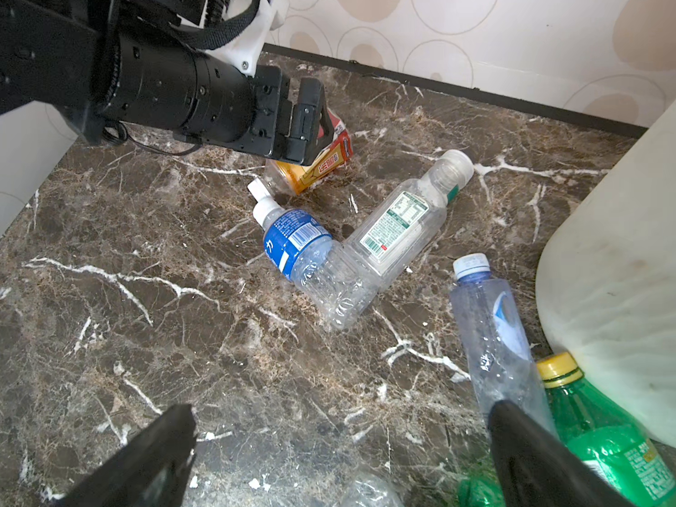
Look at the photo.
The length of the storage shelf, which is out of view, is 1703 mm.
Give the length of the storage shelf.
1703 mm
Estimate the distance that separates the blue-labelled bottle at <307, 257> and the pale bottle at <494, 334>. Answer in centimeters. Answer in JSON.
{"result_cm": 17.8}
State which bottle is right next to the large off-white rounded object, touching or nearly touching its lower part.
The green bottle with the yellow cap
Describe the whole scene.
Several plastic bottles, mostly clear with at least one green, lie on a dark brown marbled surface with white veins. A black robotic arm reaches in from the upper left towards a red and yellow container. A large off-white rounded object stands at the right, and a pale panel with a circle pattern runs along the back.
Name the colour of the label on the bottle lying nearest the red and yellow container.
Blue
